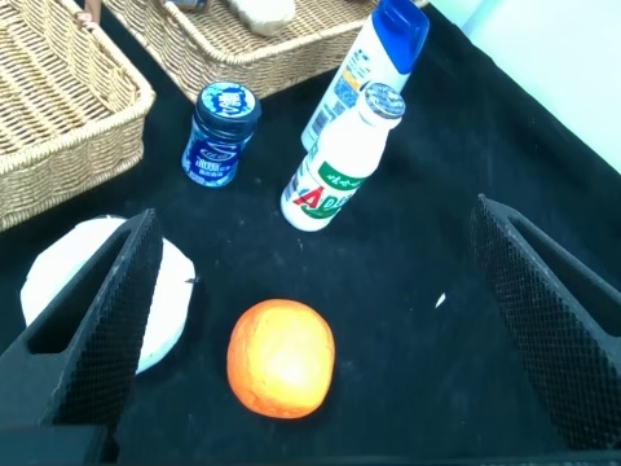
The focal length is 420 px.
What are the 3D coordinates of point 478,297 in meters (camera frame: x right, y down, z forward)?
(0.168, 0.065, 0.433)

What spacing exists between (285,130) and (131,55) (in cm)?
17.1

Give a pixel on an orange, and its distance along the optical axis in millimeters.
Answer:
(283, 359), 249 millimeters

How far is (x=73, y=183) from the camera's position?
0.30 meters

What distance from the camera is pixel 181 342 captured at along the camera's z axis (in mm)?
291

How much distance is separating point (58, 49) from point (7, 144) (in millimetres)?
103

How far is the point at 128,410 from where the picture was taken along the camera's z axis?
0.26 m

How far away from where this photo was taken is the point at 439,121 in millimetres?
568

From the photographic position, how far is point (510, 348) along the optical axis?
0.42 meters

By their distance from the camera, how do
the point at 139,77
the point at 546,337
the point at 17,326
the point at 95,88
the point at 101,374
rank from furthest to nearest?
the point at 95,88 > the point at 139,77 > the point at 17,326 > the point at 546,337 > the point at 101,374

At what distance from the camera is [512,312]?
0.12 m

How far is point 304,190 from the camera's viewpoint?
0.35 metres

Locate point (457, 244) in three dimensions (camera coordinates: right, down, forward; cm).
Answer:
(15.7, 1.2, 46.2)

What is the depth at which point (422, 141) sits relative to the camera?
53.0 centimetres

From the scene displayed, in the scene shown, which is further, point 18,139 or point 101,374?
point 18,139

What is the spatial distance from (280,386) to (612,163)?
0.73 metres

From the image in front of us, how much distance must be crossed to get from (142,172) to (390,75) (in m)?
0.22

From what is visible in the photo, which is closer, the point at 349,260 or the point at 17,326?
the point at 17,326
